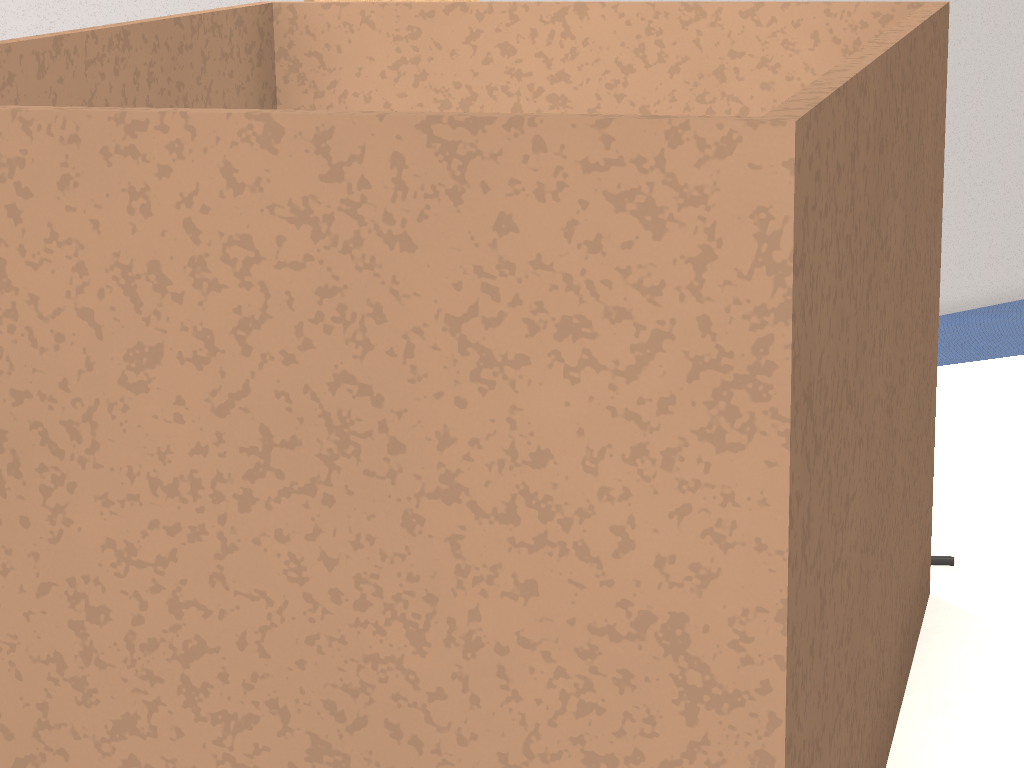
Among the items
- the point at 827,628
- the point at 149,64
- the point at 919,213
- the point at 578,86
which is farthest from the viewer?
the point at 578,86

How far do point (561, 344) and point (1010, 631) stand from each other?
0.396 metres

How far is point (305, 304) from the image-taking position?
1.340 feet

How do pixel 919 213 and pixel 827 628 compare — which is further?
pixel 919 213

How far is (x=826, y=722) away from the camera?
469 millimetres

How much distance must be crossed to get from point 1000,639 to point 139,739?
1.264 ft

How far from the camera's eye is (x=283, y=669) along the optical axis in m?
0.429

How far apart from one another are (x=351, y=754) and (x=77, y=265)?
11.5 centimetres

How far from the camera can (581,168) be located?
0.387 meters

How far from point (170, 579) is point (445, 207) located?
0.331ft

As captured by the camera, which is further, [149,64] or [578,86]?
[578,86]

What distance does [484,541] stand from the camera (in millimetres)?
410

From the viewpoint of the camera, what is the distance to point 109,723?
17.45 inches

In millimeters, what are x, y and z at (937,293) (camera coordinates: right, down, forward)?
(152, -32, 742)

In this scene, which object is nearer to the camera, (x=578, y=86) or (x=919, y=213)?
(x=919, y=213)

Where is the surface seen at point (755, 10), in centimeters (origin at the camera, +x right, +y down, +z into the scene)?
(8.7, -13.4, 74.1)

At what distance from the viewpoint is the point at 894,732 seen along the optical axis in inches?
25.75

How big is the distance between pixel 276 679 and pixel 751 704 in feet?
0.326

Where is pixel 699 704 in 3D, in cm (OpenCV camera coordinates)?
(3.7, 6.3, 40.5)

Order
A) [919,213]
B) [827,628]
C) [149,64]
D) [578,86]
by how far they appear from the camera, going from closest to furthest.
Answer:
[827,628]
[919,213]
[149,64]
[578,86]

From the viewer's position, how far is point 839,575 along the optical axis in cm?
48.0

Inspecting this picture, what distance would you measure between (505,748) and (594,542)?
49 millimetres

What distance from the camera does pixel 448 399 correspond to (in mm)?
405
